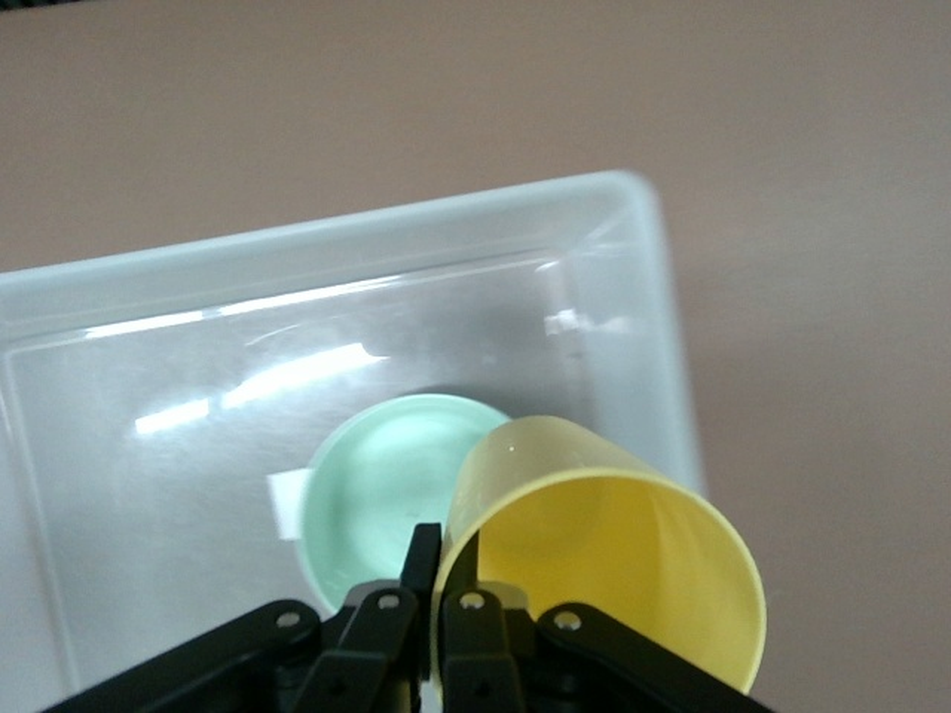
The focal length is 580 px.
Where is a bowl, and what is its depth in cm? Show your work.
Location: (379, 498)
Edge pixels: (298, 552), (494, 410)
Apparent span = √((494 - 298)² + (552 - 410)²) = 242 px
Actual span ≈ 11.8 cm
Depth = focal length · actual span / apparent span = 580 · 11.8 / 242 = 28.3 cm
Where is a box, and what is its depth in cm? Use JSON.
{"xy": [654, 297], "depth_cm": 21.9}
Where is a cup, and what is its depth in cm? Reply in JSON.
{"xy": [609, 565], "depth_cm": 19.9}
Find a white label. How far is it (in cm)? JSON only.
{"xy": [283, 502], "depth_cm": 30.7}
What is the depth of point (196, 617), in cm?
30.5
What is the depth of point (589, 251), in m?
0.293
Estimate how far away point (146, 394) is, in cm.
30.0
